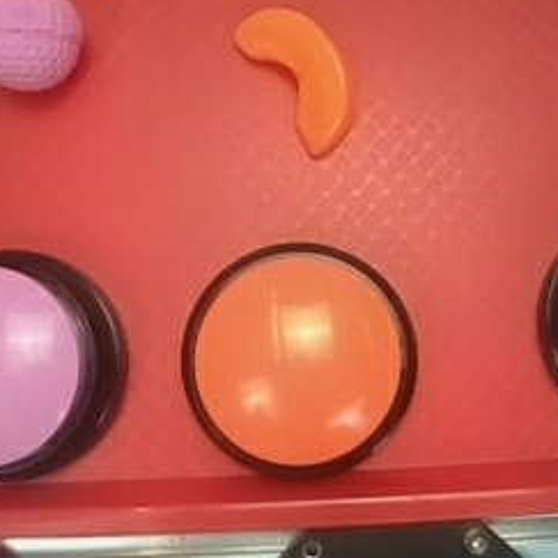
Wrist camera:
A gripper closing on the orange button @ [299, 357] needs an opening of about 8.0 centimetres.
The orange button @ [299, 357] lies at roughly 25.5 centimetres from the camera.
